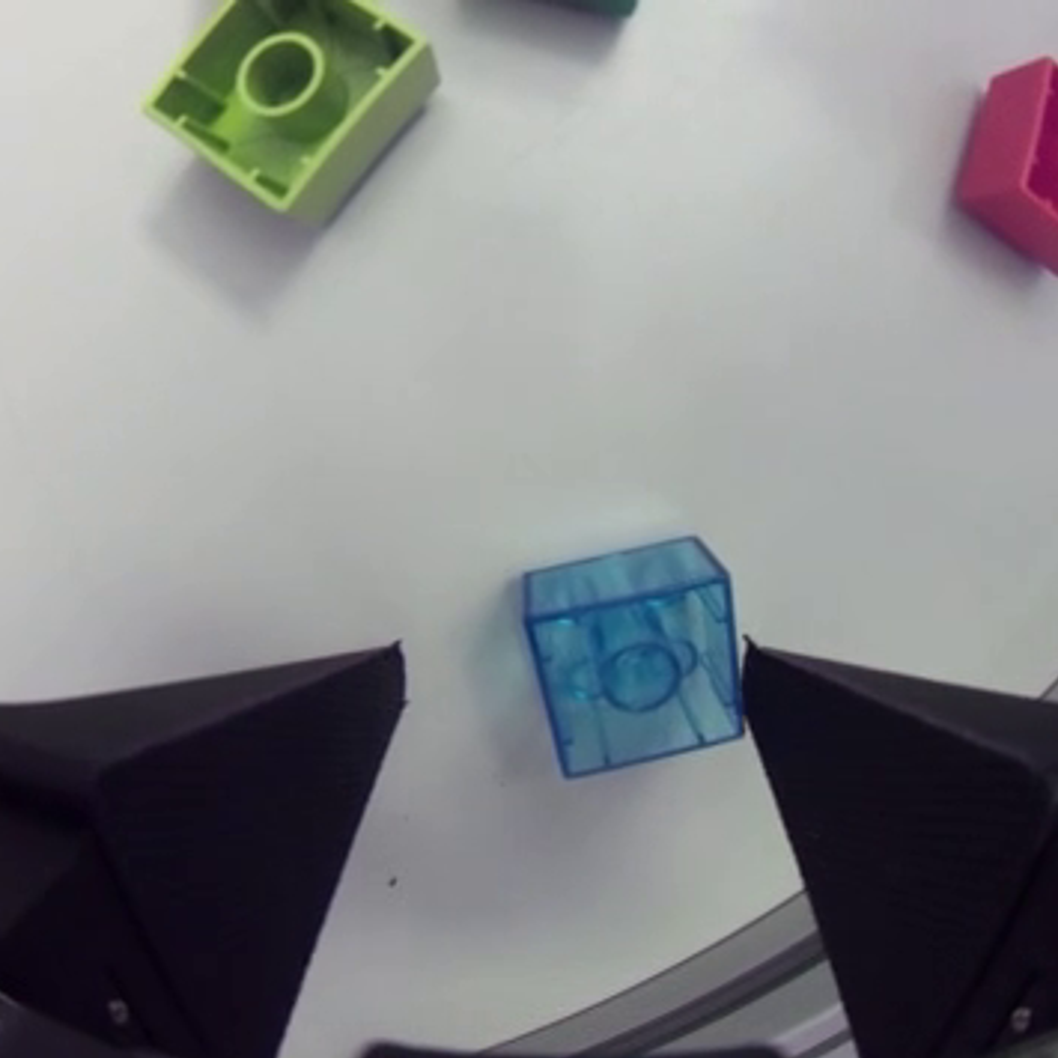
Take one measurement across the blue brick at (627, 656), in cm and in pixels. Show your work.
Physical span ≈ 3.3 cm
Edges: (533, 679), (733, 632)
Span in pixels = √((733 − 533)² + (679 − 632)²) = 205 px
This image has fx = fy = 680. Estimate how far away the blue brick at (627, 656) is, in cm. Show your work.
Distance = focal length × physical span ÷ span in pixels = 680 × 3.3 ÷ 205 = 10.9 cm
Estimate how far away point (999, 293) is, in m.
0.114
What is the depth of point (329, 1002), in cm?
15.1
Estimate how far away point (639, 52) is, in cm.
9.8
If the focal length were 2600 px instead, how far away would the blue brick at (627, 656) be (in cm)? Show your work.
Distance = focal length × physical span ÷ span in pixels = 2600 × 3.3 ÷ 205 = 41.9 cm
